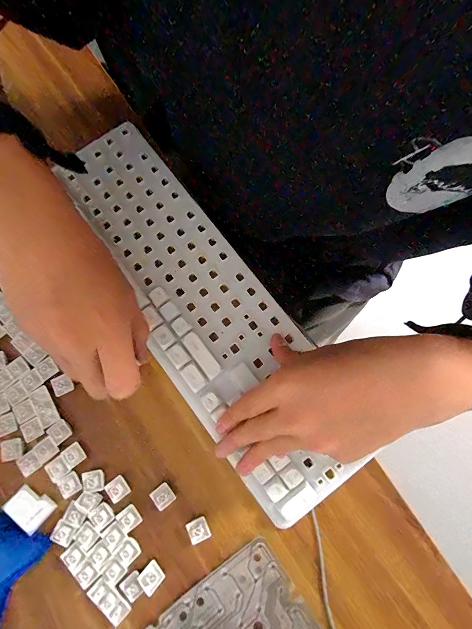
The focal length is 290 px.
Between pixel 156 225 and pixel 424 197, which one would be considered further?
pixel 156 225

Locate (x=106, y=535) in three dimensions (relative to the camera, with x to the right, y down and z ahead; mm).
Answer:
(-114, 195, 259)

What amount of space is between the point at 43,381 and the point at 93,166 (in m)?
0.231

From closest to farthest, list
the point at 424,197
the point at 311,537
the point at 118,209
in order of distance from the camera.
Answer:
1. the point at 424,197
2. the point at 311,537
3. the point at 118,209

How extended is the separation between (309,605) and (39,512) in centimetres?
25.0

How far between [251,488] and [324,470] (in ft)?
0.227

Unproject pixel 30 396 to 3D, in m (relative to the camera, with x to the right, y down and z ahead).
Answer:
(-0.195, 0.078, 0.280)

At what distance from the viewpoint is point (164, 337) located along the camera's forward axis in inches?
11.41

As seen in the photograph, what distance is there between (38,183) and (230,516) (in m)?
0.316

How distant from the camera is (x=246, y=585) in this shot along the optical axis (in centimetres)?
25.7

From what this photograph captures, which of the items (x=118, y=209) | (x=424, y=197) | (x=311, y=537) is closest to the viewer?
(x=424, y=197)

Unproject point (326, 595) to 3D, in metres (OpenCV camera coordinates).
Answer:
(0.080, 0.249, 0.261)

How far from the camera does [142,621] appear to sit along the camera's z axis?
9.75 inches

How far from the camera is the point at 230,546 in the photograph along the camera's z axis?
26.5 centimetres

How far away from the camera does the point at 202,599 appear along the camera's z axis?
253mm

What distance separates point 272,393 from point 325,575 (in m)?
0.188

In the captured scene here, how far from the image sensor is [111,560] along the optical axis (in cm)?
25.7

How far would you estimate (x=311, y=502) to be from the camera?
10.39 inches

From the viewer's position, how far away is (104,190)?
0.318 m

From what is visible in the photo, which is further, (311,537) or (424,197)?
(311,537)

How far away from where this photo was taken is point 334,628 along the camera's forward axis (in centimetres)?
25.3

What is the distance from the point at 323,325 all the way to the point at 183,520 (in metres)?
0.313
